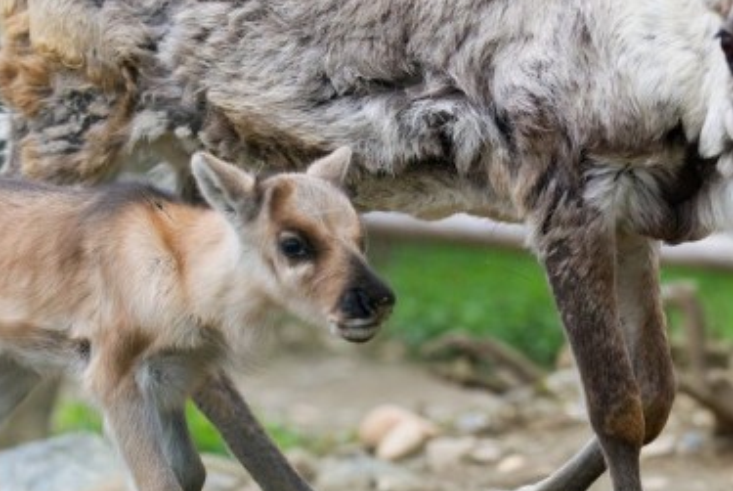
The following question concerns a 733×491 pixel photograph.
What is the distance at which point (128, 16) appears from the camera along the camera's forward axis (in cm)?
1406

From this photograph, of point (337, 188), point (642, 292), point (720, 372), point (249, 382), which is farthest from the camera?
point (249, 382)

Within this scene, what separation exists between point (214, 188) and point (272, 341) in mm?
592

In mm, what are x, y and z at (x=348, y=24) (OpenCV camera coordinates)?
(-55, -689, 13357)

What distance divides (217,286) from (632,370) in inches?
64.3

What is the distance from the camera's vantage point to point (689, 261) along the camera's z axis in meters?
23.8

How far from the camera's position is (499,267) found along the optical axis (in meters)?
28.3

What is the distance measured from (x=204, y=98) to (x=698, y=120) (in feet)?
8.76

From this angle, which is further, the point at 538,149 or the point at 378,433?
the point at 378,433

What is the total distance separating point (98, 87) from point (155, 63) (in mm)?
203

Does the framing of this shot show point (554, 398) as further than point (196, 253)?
Yes

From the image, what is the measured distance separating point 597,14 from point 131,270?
182cm

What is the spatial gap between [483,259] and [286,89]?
15.0 m

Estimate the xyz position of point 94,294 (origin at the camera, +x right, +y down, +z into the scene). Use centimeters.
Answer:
(-71, 13, 1122)

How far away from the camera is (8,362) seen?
12.2 metres

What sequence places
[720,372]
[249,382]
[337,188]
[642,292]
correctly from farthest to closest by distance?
[249,382]
[720,372]
[642,292]
[337,188]

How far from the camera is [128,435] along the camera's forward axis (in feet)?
35.9

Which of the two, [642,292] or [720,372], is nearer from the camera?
[642,292]

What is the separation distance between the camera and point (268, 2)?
13.7 m

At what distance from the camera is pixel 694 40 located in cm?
1162

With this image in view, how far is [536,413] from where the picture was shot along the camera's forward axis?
20.0 m

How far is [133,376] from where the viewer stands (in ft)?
36.2

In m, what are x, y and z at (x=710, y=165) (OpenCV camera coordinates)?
(0.95, -0.22, 11.87)
